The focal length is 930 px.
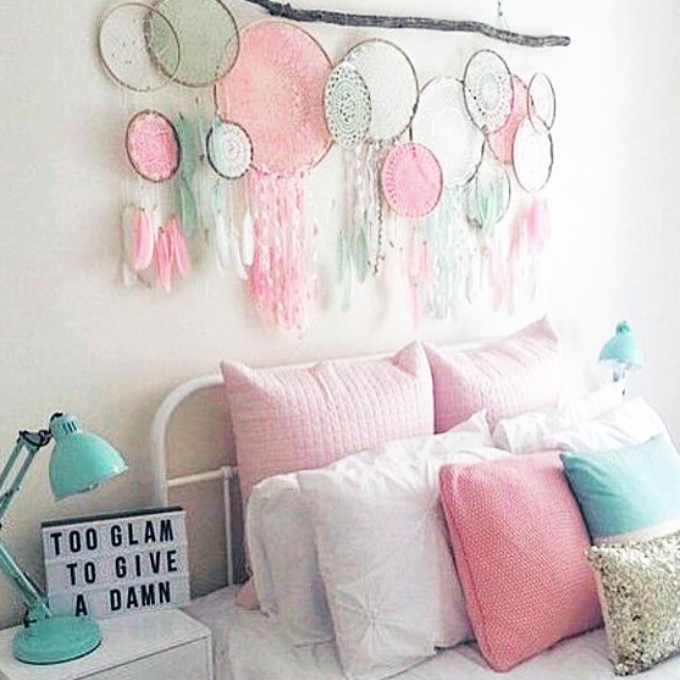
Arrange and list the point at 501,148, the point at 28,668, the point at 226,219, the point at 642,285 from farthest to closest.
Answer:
the point at 642,285, the point at 501,148, the point at 226,219, the point at 28,668

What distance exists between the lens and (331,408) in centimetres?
202

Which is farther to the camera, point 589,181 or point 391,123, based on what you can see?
point 589,181

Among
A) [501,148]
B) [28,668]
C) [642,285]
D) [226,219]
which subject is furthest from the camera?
[642,285]

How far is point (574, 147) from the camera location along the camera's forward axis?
9.24ft

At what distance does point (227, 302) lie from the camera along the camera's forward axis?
209 centimetres

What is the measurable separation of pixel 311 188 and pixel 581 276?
3.55ft

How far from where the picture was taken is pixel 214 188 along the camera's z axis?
204 cm

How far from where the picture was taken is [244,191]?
208cm

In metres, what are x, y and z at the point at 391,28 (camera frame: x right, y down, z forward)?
(0.13, -0.77, 2.31)

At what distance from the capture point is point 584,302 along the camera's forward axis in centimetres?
290

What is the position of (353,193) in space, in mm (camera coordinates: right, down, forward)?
(33, -358, 2280)

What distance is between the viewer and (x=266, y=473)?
1960mm

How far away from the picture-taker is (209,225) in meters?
2.04

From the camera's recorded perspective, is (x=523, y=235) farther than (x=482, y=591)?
Yes

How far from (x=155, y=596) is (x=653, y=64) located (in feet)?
7.54

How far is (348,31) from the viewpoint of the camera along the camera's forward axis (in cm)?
224

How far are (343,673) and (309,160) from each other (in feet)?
3.74

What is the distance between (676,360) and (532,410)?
3.66ft

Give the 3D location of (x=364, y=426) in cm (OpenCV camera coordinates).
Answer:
(5, 19, 205)

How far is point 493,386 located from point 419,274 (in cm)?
36

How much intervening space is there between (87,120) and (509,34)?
49.0 inches

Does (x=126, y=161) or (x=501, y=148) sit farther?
(x=501, y=148)
